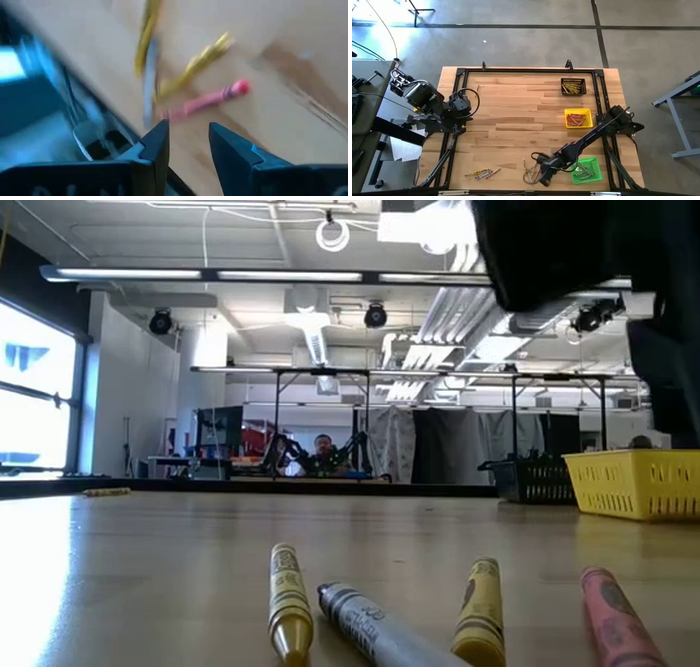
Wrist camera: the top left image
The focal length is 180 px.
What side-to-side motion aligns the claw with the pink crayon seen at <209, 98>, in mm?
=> right 14 millimeters
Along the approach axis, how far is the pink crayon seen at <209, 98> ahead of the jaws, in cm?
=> 3.0 centimeters
